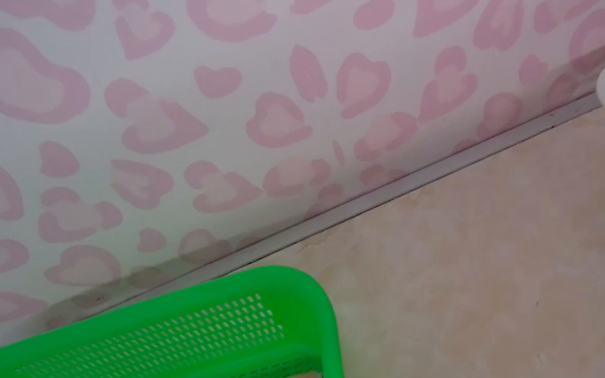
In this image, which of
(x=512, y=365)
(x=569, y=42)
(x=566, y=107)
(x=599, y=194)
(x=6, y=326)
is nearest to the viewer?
(x=512, y=365)

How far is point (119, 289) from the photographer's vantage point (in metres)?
0.551

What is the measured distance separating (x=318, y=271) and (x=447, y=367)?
0.552 feet

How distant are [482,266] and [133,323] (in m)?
0.327

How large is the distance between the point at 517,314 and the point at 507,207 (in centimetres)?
11.3

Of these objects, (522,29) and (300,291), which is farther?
(522,29)

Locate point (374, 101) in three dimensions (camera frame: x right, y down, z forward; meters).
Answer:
(0.075, -0.081, 0.442)

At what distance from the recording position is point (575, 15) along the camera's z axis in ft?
1.365

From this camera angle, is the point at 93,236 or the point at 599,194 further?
the point at 93,236

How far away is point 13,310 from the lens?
53.5 centimetres

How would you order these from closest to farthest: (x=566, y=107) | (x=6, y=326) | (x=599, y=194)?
(x=599, y=194), (x=566, y=107), (x=6, y=326)

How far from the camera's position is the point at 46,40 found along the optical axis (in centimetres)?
35.7

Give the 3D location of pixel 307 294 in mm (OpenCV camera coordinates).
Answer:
(6, 82, 351)

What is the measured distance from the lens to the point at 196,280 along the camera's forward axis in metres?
0.543

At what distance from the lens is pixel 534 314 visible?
1.172 feet

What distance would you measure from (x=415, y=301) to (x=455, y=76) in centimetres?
22.0

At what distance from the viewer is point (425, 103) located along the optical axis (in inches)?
17.92

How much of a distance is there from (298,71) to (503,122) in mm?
256

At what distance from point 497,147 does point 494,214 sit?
0.317 feet

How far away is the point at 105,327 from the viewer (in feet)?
1.330

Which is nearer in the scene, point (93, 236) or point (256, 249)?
point (93, 236)

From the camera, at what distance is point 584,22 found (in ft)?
1.386

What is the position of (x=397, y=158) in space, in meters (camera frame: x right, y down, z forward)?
(0.113, -0.032, 0.500)
